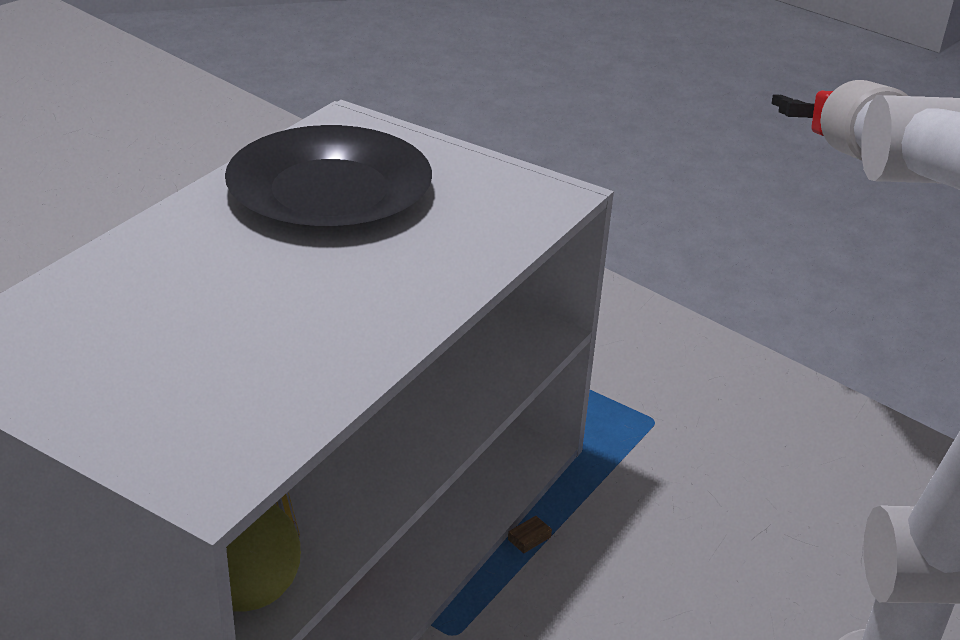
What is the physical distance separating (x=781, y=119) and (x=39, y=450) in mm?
2688

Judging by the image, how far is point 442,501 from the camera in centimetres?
112.2

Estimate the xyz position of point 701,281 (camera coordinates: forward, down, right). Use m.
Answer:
(2.548, -0.078, 0.449)

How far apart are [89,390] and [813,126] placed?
2.209 feet

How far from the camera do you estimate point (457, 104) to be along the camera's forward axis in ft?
10.347

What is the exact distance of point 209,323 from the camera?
33.93 inches

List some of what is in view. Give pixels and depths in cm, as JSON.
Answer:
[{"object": "plate", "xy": [328, 175], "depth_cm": 102.7}]

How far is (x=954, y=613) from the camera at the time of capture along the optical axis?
1.056 meters

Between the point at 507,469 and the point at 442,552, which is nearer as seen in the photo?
the point at 442,552

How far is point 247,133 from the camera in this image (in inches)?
66.71

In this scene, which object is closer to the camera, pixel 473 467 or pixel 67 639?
pixel 67 639

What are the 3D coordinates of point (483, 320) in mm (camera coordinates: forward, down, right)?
(1114, 0, 3)

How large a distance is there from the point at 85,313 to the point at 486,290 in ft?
0.920

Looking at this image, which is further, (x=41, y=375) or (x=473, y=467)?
(x=473, y=467)

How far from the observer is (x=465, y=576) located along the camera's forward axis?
1051 mm

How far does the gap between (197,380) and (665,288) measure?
180.2 cm

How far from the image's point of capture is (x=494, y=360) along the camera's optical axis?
3.503ft

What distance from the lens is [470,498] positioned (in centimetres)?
112.7
